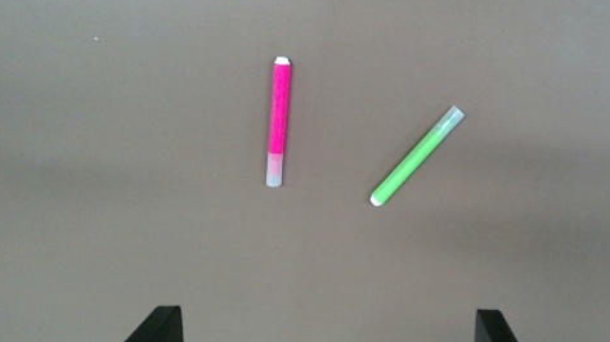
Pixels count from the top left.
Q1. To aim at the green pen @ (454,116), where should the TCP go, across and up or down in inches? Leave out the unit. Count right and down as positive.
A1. [4, -2]

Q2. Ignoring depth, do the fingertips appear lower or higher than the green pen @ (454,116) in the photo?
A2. lower

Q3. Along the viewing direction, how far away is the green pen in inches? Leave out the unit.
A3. 20

